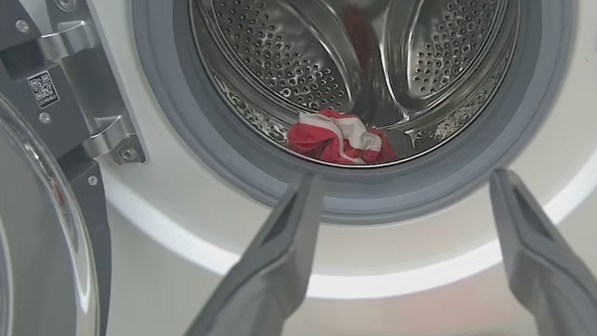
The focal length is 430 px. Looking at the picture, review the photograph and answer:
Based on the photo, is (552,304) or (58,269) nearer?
(552,304)

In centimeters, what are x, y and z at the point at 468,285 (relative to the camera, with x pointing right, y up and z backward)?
(15.3, -11.0, -38.6)

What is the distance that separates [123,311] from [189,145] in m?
0.172

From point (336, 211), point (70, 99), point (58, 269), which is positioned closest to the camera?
point (58, 269)

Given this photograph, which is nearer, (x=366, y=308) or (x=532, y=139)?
(x=532, y=139)

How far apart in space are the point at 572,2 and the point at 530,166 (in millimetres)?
140

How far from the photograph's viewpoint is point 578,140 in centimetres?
31.3

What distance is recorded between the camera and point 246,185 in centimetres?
36.5

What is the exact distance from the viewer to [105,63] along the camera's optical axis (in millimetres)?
314

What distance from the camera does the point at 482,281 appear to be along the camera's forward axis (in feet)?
1.255

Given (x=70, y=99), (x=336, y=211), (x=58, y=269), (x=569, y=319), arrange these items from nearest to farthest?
(x=569, y=319)
(x=58, y=269)
(x=70, y=99)
(x=336, y=211)

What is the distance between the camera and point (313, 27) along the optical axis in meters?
0.620

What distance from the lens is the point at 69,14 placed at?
298 mm

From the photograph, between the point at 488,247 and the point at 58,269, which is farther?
the point at 488,247

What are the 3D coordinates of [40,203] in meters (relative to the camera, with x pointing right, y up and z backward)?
(-0.107, -0.014, -0.210)

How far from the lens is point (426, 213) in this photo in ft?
1.198

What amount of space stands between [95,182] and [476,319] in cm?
34.5

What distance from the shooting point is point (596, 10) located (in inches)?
10.08

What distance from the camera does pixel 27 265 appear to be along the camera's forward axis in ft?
0.817

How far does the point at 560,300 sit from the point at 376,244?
1.099ft

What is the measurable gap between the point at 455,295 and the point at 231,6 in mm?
469

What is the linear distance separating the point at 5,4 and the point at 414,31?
46.0cm

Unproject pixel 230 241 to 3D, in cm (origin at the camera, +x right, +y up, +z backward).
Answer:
(-5.5, -6.2, -40.0)
